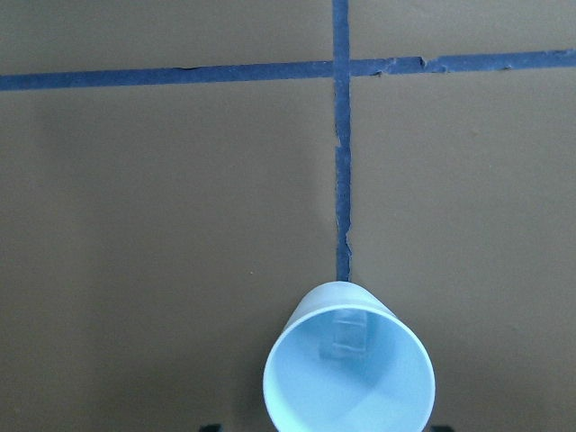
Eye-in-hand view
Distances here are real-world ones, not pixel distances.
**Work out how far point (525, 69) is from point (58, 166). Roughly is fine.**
296 mm

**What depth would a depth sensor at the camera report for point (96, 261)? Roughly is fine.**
275 mm

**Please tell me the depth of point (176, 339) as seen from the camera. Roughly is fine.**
277 mm

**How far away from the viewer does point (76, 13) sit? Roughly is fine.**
260 mm

